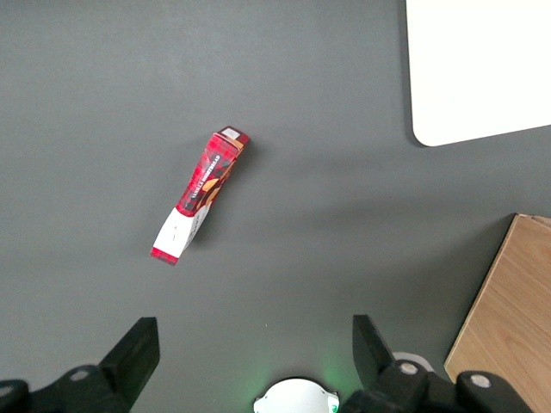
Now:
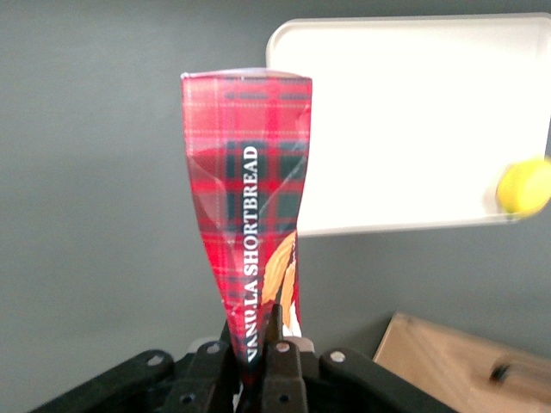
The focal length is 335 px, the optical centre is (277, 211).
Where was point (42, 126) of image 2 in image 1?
[219, 83]
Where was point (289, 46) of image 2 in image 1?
out of view
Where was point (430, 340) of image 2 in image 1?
out of view
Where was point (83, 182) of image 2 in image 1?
[252, 127]
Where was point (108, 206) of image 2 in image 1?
[272, 145]
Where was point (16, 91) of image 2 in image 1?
[200, 57]
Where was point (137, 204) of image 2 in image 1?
[295, 140]
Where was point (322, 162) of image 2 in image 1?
[454, 82]
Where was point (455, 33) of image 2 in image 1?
out of view
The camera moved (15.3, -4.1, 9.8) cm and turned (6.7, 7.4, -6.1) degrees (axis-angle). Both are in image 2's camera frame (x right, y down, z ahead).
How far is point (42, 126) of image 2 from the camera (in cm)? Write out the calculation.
Match in image 1: (219, 83)
Lens distortion: small
Without the rotation = (219, 83) rotated by (-6.7, -7.4, 6.1) degrees = (188, 116)
Parallax in x = 188 - 42 = 146 px
Pixels from centre = 188 - 277 = -89 px
Depth = (focal length * move right - pixels from centre * move ahead) / parallax = (335 * 15.3 - (-89) * 9.8) / 146 = (5125.5 - (-872.2)) / 146 = 5997.7 / 146 = 41.1 cm
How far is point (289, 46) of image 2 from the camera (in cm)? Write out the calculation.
Match in image 1: out of view, so can't triangulate
Depth ~ 40.3 cm
